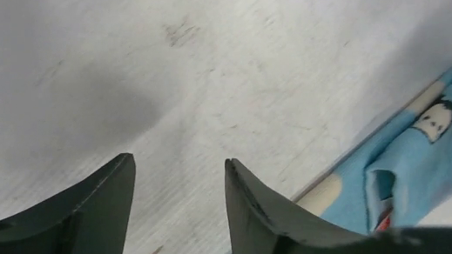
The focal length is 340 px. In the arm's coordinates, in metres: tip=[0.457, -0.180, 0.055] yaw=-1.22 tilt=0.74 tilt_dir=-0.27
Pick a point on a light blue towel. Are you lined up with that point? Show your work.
Light blue towel: pixel (418, 164)
Going straight down, the gripper lands at: (148, 137)
Error right in the picture ≈ 0.218 m
Error up in the picture ≈ -0.051 m
Picture right, in the arm's axes = (cos(yaw), sin(yaw)) = (cos(-1.22), sin(-1.22)) = (0.344, -0.939)
Picture up, in the arm's axes = (-sin(yaw), cos(yaw)) = (0.939, 0.344)
Move = error right × picture right + error up × picture up = 0.218 × (0.344, -0.939) + (-0.051) × (0.939, 0.344) = (0.027, -0.222) m
Goal = tip + move = (0.457, -0.180) + (0.027, -0.222) = (0.484, -0.402) m
Length of the move = √(0.027² + (-0.222)²) = 0.224 m
Lined up (within 0.02 m)? 0.224 ≥ 0.02, so no
